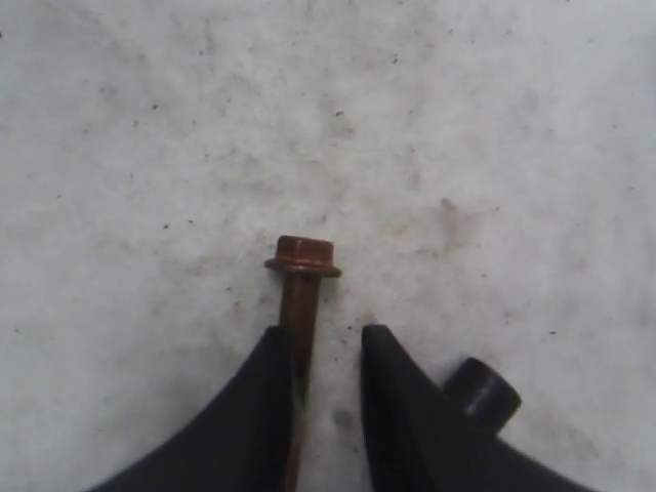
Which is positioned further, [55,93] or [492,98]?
[492,98]

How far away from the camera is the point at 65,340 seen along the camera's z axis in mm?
126

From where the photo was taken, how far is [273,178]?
14.2 centimetres

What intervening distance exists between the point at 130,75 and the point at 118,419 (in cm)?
9.0

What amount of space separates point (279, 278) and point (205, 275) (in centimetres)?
2.0

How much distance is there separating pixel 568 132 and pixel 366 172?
7.0 centimetres

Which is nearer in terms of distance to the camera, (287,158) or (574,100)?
(287,158)

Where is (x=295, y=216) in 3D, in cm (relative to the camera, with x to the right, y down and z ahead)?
(-1.0, -0.2, 14.2)

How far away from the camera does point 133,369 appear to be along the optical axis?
0.13 m

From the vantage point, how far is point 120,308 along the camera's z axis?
13.0cm

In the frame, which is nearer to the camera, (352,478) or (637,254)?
(352,478)

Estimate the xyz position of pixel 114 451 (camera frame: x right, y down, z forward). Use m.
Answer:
(-0.053, 0.057, 0.126)

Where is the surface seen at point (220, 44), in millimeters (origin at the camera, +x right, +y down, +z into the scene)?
(-31, -50, 144)

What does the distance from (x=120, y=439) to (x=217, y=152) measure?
78mm

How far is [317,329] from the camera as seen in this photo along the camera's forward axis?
0.458 ft

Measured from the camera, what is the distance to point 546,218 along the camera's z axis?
0.16 metres

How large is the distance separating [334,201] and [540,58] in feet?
0.28

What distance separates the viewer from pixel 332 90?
0.15m

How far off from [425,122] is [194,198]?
0.238 feet

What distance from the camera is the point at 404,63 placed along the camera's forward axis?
155 millimetres

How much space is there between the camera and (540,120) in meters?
0.16
